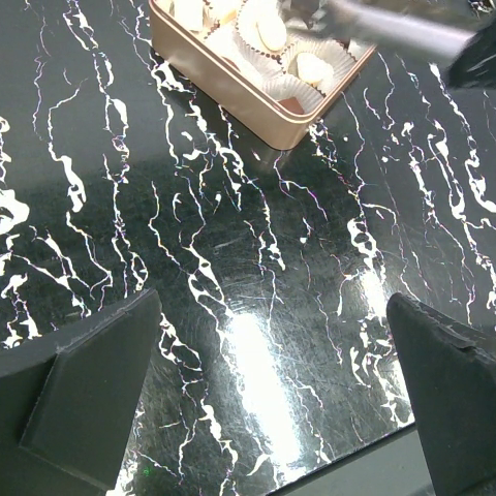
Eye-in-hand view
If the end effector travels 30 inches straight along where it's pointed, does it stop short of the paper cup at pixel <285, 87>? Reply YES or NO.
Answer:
NO
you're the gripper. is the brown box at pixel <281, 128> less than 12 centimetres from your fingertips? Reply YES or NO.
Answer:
NO
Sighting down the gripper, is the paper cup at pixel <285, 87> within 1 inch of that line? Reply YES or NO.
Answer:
NO
